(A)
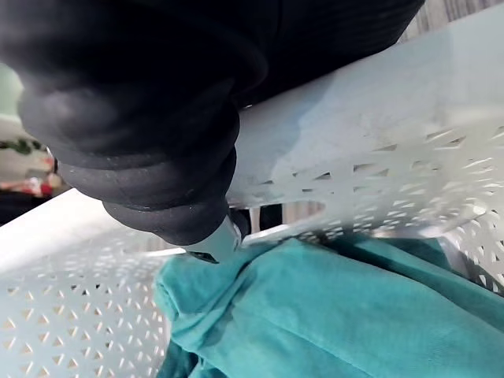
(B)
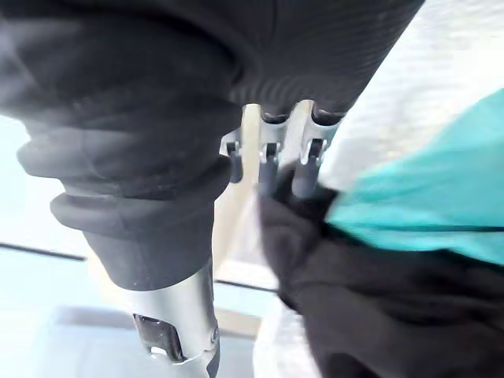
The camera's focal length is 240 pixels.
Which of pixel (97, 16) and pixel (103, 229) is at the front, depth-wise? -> pixel (97, 16)
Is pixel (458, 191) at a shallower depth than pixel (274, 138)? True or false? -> false
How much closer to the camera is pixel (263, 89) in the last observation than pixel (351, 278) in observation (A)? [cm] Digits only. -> 7.8
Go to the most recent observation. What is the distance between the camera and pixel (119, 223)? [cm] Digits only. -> 6.2
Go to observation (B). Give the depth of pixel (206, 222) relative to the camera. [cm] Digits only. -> 7.3
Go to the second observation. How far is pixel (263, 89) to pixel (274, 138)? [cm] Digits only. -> 7.9
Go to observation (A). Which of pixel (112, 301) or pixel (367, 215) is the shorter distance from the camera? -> pixel (367, 215)
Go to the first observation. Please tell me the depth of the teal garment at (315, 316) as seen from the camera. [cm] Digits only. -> 14.7
